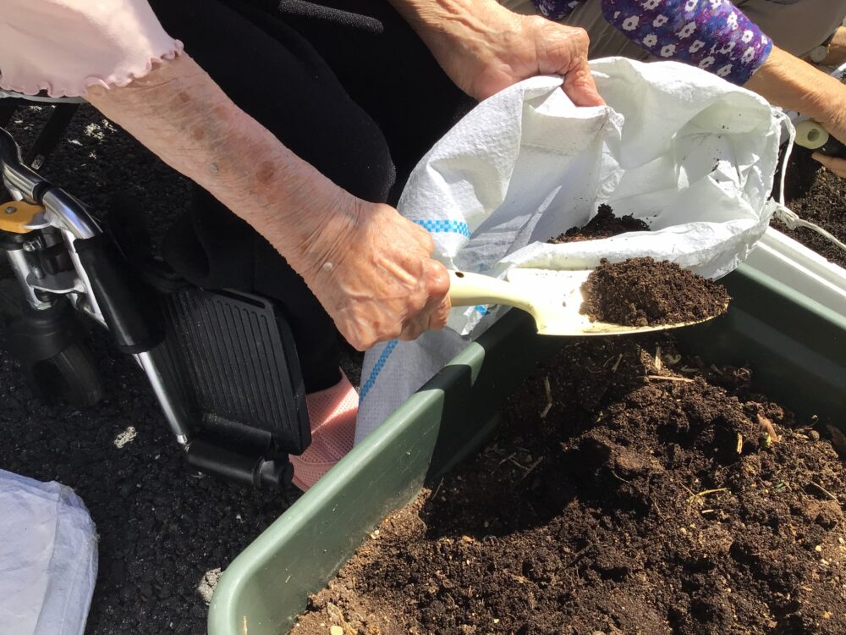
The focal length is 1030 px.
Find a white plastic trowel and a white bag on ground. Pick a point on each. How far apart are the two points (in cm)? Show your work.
White plastic trowel: at (543, 300), depth ≈ 80.6 cm
White bag on ground: at (563, 183), depth ≈ 90.7 cm
Gap in the image plane ≈ 10.9 cm
Depth gap = 90.7 − 80.6 = 10.1 cm
Total distance = √(gap in the image plane² + depth gap²) = √(10.9² + 10.1²) = 14.9 cm
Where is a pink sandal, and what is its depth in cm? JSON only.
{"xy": [326, 432], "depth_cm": 98.9}
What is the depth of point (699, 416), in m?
0.841
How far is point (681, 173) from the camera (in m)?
0.919
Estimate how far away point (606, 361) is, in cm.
86.8
